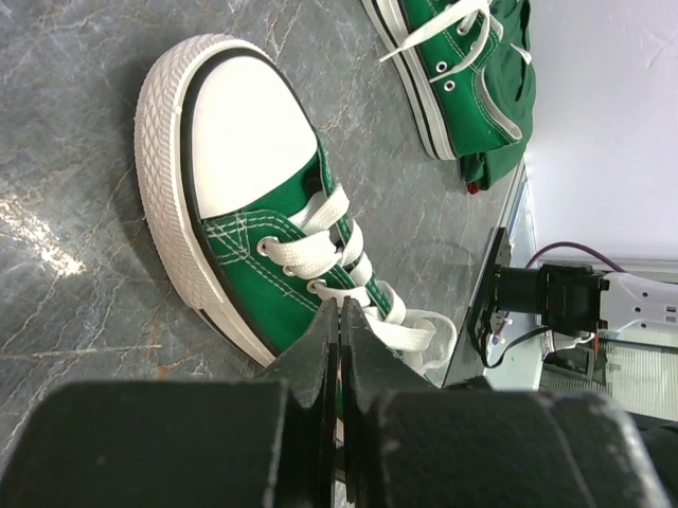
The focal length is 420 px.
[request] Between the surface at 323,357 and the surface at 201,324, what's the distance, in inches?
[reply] 4.5 in
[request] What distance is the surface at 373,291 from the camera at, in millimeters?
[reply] 197 mm
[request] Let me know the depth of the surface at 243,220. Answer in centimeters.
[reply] 15.8 cm
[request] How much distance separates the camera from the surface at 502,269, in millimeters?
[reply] 574 mm
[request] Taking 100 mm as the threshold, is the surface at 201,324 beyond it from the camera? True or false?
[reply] true
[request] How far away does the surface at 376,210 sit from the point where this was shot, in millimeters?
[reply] 320 mm
